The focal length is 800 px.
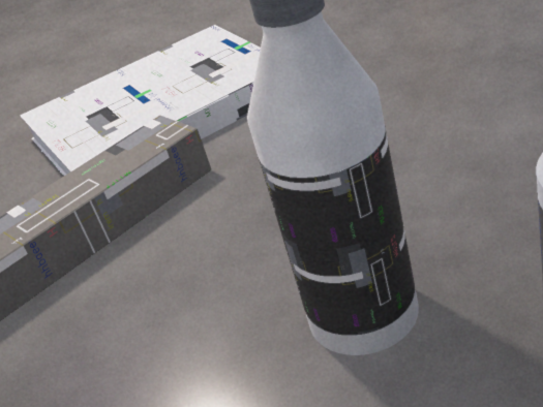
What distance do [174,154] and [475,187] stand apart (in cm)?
20.7

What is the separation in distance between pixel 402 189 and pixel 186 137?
0.515ft

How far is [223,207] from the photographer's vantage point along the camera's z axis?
0.549 meters

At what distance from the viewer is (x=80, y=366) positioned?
0.458 m

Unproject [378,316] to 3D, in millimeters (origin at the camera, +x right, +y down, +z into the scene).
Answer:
(53, 56, 398)

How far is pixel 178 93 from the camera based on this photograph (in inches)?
25.53

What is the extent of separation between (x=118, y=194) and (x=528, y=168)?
26.8 cm

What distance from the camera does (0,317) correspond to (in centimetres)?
50.7

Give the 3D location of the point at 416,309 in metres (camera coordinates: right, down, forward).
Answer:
(0.077, 0.056, 0.421)

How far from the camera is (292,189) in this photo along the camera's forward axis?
356 millimetres

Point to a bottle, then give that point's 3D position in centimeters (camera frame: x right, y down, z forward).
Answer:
[328,170], at (2.5, -1.4, 34.5)

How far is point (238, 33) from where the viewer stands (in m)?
0.778

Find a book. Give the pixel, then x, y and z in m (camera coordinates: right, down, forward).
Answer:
(147, 89), at (-0.103, -0.095, 0.668)

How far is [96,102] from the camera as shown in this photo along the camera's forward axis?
670mm

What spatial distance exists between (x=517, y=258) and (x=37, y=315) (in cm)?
29.0

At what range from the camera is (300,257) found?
0.385 meters

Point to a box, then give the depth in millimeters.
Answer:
(71, 219), 521 millimeters
